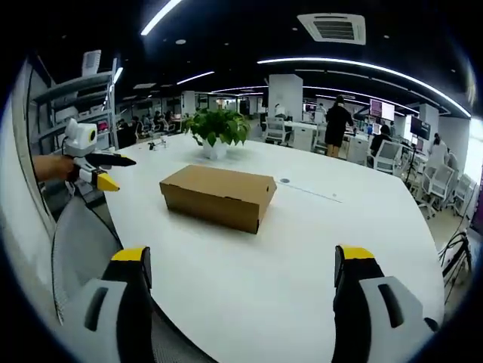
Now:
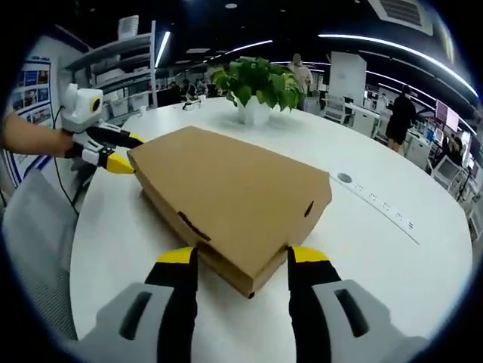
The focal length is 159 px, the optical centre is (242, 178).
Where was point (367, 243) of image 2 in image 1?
[304, 206]
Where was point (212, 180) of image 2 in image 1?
[229, 186]
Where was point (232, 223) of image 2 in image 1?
[245, 195]
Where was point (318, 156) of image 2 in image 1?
[266, 172]
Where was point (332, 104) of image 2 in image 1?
[272, 126]
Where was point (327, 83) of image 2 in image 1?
[266, 105]
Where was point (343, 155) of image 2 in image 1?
[282, 168]
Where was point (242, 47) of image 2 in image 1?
[186, 80]
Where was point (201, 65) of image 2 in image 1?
[146, 100]
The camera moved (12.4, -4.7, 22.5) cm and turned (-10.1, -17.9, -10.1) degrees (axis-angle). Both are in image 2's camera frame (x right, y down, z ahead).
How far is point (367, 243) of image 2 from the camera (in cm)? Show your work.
Same point in image 1: (304, 206)
Lens distortion: too large to triangulate
Estimated depth ≈ 17.9 cm
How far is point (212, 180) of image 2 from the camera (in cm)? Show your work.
Same point in image 1: (229, 186)
Lens distortion: small
Without the rotation = (229, 186) rotated by (10.1, 17.9, 10.1) degrees = (281, 160)
Parallax in x = 281 - 212 = 69 px
Pixels from centre = 281 - 242 = 39 px
Depth = (focal length × move right - pixels from centre × move ahead) / parallax = (159 × 12.4 - 39 × 22.5) / 69 = (1971.6 - 877.5) / 69 = 1094.1 / 69 = 15.9 cm
